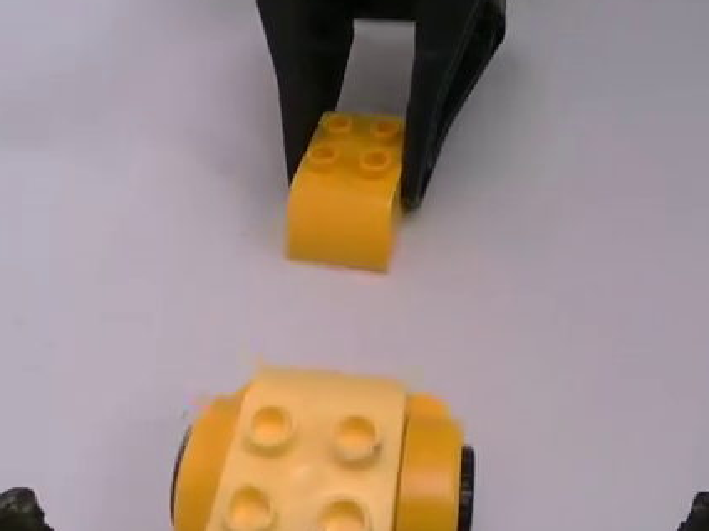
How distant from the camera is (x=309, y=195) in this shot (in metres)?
0.196

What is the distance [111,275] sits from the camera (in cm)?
20.5

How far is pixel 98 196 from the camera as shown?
0.757ft

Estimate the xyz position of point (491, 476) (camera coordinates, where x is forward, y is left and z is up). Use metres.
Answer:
(0.156, -0.033, -0.051)

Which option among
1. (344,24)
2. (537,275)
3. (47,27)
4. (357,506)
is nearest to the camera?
(357,506)

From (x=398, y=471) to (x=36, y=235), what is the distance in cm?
16.1

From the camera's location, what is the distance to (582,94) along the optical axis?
0.255 metres

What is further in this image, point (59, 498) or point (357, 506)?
point (59, 498)

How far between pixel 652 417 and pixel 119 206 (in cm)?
17.9

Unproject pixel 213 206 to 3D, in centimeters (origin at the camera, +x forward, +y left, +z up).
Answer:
(22.4, 4.8, 2.0)

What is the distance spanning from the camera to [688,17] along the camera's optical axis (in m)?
0.289

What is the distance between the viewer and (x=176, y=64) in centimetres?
28.5

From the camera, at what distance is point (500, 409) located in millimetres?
167

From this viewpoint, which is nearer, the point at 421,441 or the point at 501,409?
the point at 421,441

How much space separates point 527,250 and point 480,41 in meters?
0.075

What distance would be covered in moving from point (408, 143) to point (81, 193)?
118 mm

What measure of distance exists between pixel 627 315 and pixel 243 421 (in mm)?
117

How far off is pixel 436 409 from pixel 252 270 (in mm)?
85

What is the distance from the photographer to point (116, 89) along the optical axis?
275 millimetres

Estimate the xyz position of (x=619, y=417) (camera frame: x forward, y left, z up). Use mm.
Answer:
(164, -67, -39)

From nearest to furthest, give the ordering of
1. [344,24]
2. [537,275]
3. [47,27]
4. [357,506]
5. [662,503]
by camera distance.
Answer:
[357,506]
[662,503]
[537,275]
[344,24]
[47,27]

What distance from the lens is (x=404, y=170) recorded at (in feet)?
0.662

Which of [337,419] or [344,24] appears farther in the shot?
[344,24]
